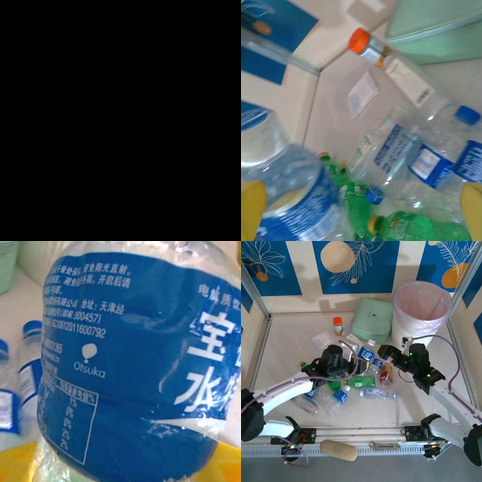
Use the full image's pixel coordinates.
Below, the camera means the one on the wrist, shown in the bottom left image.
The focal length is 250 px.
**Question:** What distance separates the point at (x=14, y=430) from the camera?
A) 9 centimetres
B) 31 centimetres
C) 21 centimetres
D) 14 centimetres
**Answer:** C) 21 centimetres

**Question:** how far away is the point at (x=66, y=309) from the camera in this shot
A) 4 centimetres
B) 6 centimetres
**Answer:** B) 6 centimetres

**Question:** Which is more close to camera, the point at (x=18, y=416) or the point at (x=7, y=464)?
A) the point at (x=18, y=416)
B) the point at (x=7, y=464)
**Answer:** B) the point at (x=7, y=464)

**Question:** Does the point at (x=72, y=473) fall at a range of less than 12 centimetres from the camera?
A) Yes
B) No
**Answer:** A) Yes

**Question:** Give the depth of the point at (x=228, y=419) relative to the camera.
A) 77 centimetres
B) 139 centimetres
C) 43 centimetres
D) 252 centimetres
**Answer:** C) 43 centimetres

